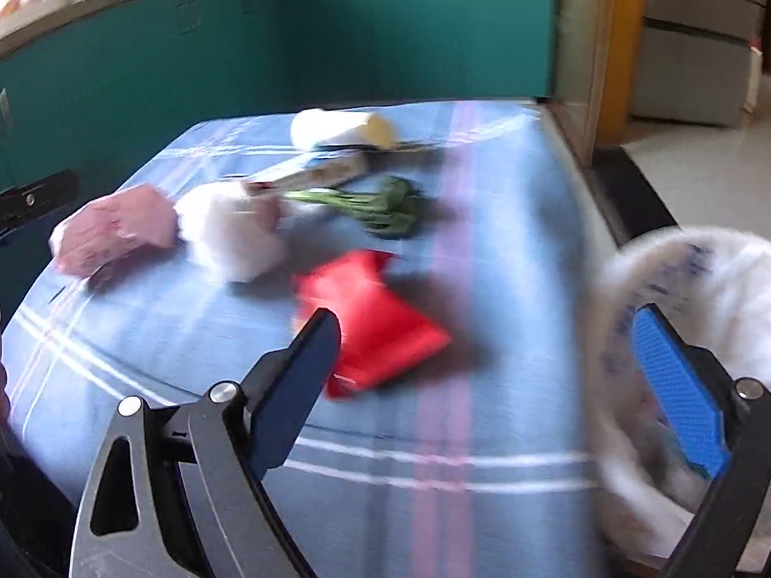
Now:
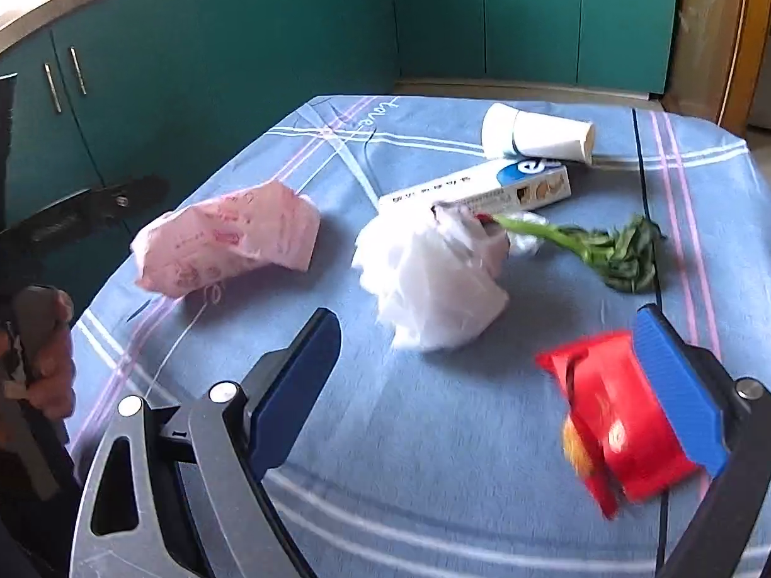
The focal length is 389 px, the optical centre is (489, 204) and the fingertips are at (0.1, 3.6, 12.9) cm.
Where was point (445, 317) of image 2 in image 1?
[230, 254]
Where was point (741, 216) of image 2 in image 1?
[511, 173]
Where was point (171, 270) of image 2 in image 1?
[77, 255]
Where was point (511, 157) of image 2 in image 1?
[321, 149]
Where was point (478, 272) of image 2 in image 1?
[257, 223]
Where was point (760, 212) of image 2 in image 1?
[534, 167]
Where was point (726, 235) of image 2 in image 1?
[495, 189]
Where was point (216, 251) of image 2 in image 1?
[107, 237]
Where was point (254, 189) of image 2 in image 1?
[131, 189]
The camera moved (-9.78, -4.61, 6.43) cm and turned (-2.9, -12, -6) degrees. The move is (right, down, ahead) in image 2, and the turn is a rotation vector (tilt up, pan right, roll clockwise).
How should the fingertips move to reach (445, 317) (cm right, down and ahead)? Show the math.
Same point in image 1: (230, 254)
Lens distortion: too large to triangulate
Depth ≈ 16.7 cm
Right of the camera ≈ -2.0 cm
Down from the camera ≈ 5.0 cm
From the fingertips = (right, down, depth) − fingertips = (-2.0, 5.0, 16.7) − (0.1, 3.6, 12.9) = (-2.1, 1.4, 3.8) cm
Between the fingers? no
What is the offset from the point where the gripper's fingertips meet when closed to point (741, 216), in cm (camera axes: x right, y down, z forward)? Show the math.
Same point in image 1: (511, 173)
Lens distortion: too large to triangulate
Depth ≈ 24.4 cm
Right of the camera ≈ 18.6 cm
Down from the camera ≈ 0.9 cm
From the fingertips = (right, down, depth) − fingertips = (18.6, 0.9, 24.4) − (0.1, 3.6, 12.9) = (18.5, -2.7, 11.5) cm
Between the fingers? no
